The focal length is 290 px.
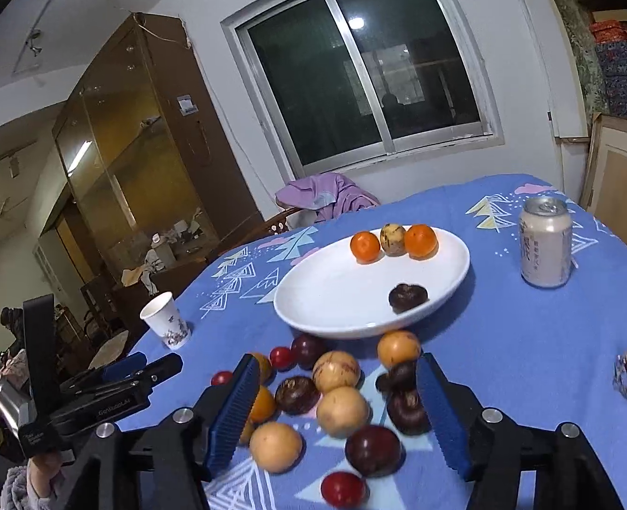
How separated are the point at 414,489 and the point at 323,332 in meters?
0.166

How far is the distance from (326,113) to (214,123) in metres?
0.613

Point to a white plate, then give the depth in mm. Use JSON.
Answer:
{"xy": [319, 293], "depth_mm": 409}

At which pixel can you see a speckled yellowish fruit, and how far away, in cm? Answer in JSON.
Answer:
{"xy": [392, 238], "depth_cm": 41.4}

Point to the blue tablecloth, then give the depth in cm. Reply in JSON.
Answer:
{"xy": [525, 363], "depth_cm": 18.6}

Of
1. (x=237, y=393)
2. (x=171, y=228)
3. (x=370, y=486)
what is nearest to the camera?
(x=237, y=393)

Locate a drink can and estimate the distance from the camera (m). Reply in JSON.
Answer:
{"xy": [546, 241], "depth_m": 0.222}

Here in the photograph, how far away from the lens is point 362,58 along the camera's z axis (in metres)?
1.233

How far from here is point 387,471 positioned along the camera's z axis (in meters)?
0.154

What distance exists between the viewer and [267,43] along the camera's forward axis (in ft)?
4.391

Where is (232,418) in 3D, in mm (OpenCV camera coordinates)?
(-29, 54, 84)

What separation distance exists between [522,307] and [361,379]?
188mm

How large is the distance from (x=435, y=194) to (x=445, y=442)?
606mm

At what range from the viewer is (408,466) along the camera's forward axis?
0.159 m

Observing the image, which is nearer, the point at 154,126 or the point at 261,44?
the point at 154,126

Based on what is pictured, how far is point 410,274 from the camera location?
0.371 meters

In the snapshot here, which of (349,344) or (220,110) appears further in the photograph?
(220,110)

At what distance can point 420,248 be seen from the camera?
37.9 cm

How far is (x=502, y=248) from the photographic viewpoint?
34.3cm

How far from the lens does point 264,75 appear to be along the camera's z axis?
4.663ft

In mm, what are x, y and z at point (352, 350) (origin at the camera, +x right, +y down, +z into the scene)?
(41, 103, 298)
